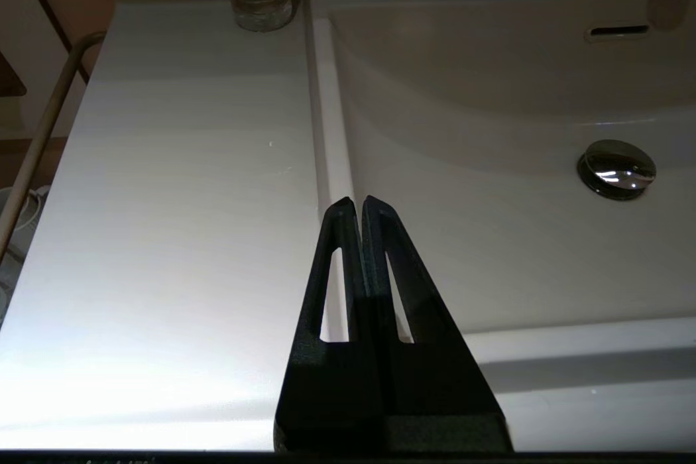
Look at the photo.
To sit in the horizontal centre of the image, should the drain plug seen at (615, 166) move right or left?
Answer: left
Answer right or left: where is the basin seen at (476, 80) relative to the drain plug seen at (615, 166) in the photo?
Answer: left
If the fingers spread to 1.2 in, is the drain plug seen at (615, 166) narrow enough for them? Answer yes or no.
Answer: no
